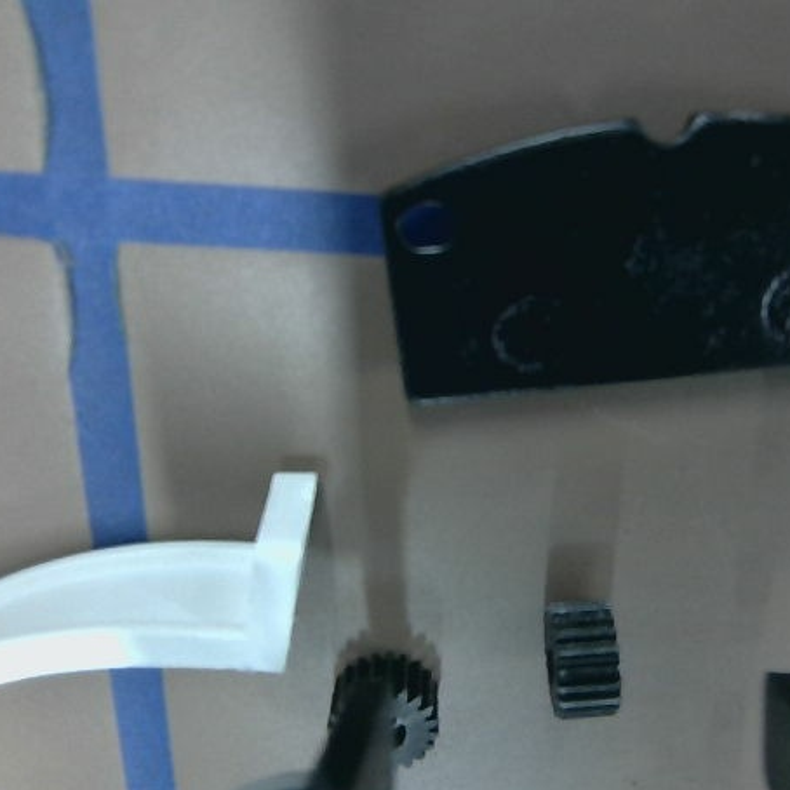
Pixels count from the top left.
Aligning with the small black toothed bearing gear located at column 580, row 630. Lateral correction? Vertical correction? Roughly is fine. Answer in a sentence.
The move is 0 centimeters to the right and 2 centimeters up.
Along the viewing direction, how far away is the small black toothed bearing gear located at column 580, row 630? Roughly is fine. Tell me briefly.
Maybe 15 centimeters.
